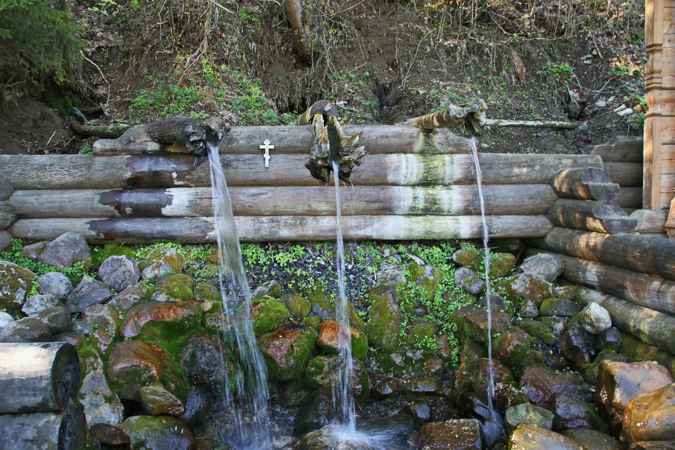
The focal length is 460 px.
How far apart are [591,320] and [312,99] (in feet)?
22.9

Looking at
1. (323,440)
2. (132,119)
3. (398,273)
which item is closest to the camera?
(323,440)

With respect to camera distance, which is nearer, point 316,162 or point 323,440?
point 323,440

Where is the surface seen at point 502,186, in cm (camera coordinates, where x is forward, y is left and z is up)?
(694, -249, 58)

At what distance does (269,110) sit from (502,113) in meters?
4.91

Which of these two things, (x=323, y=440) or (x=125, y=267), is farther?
(x=125, y=267)

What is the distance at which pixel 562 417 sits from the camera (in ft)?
14.4

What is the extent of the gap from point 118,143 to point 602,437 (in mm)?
6557

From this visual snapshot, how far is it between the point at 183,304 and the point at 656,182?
7.00 metres

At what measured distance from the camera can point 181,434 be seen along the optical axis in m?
4.28

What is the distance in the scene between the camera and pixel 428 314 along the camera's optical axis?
6031mm

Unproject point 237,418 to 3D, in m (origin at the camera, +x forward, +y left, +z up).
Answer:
(4.96, 1.08, -2.09)

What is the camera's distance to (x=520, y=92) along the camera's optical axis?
404 inches

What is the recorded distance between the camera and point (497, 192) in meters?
6.88

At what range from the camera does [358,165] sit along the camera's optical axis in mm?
6383

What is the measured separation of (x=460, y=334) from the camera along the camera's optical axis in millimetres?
5727

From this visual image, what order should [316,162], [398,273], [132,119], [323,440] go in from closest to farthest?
1. [323,440]
2. [316,162]
3. [398,273]
4. [132,119]

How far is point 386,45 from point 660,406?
30.3ft

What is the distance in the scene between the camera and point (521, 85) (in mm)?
10438

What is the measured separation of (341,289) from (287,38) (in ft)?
22.3

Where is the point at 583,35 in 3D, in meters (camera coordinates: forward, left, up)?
(11.06, -5.91, 4.55)

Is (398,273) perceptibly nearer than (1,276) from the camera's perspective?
No

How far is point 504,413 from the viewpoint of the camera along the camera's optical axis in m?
4.58
